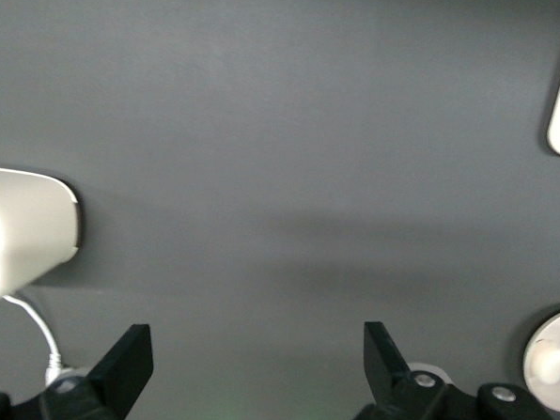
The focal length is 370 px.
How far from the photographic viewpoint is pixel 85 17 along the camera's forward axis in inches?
18.91

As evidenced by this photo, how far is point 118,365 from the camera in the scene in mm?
122

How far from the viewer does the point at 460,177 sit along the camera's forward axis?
0.529 m

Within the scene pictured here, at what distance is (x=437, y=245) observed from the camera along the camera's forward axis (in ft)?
1.817

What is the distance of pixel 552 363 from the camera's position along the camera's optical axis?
1.945 feet

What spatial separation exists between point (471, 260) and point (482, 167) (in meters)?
0.144

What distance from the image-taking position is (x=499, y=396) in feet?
0.312

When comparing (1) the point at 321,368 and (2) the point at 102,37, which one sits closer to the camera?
(2) the point at 102,37

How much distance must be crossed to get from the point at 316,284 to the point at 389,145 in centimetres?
23.7

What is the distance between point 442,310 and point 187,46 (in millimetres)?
550

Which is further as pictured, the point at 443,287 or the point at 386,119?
the point at 443,287

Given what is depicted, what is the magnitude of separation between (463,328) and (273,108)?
46.1cm

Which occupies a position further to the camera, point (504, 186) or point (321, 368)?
point (321, 368)

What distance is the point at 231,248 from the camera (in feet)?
1.827

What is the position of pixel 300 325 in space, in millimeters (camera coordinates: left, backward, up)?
(-33, -587, -186)

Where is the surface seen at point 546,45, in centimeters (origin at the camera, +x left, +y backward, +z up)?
(-36.0, -48.6, 22.2)

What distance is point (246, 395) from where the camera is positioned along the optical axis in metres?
0.620

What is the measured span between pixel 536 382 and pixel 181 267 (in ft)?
1.995

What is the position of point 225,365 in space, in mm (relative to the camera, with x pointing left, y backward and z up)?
(90, -606, -258)

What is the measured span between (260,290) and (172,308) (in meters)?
0.145

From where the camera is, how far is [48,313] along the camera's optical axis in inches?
23.02

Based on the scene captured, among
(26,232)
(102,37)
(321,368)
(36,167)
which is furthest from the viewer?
(321,368)

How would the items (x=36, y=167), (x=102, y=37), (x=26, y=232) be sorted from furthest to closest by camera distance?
(x=36, y=167)
(x=102, y=37)
(x=26, y=232)
